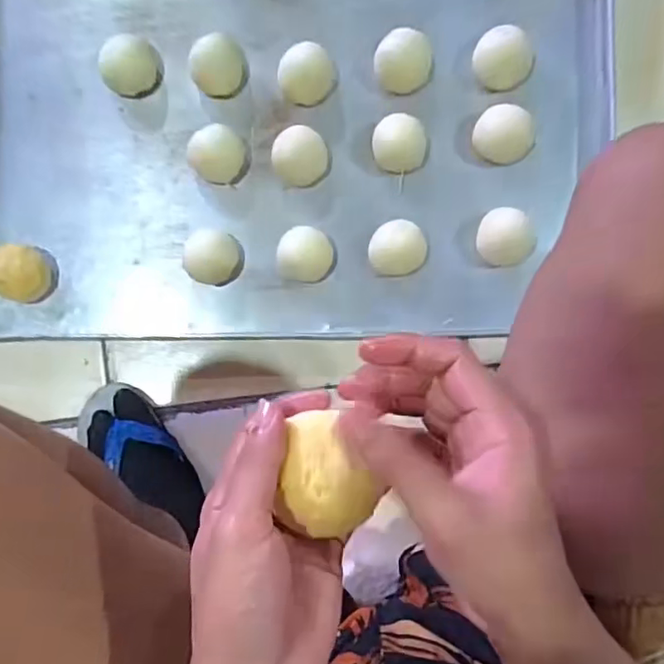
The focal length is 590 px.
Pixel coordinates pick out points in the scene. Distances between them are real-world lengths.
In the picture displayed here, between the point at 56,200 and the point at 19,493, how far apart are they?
51.3cm

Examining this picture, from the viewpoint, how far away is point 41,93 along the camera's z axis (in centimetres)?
69.2

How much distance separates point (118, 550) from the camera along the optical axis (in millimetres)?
299

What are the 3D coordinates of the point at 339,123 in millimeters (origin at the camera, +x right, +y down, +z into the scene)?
(7, -224, 689)

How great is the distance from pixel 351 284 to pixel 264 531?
46.1 centimetres

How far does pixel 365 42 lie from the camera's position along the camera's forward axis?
69.5 cm

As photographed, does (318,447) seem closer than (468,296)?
Yes

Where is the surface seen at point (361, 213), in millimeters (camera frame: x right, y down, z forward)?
(32, -127, 682)

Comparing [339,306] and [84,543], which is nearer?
[84,543]

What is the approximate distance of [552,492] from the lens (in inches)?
12.30

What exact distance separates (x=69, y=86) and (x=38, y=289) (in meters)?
0.23

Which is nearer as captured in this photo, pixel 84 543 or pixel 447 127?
pixel 84 543

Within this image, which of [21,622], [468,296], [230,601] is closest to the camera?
[230,601]

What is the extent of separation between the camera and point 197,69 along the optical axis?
0.67 meters

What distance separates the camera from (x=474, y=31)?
0.71 meters

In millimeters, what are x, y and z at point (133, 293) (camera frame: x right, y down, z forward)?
(-224, -39, 666)

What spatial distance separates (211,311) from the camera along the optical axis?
2.193ft

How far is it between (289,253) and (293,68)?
0.19 metres

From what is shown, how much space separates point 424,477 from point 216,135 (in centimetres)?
54.7

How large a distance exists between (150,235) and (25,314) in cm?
16.5

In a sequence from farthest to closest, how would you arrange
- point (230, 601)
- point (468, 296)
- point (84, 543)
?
point (468, 296), point (84, 543), point (230, 601)

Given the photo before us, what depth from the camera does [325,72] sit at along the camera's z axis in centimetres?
67.0

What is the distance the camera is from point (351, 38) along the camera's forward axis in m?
0.69
